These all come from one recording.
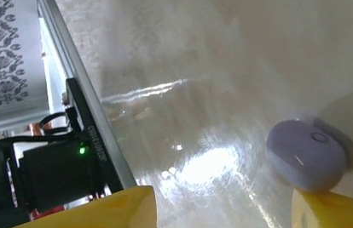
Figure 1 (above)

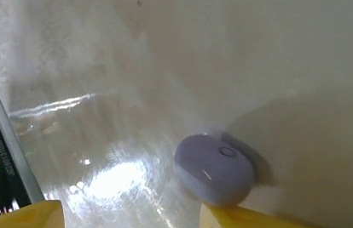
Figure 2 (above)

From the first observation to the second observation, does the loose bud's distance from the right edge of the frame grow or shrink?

grow

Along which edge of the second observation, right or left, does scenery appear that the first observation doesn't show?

right

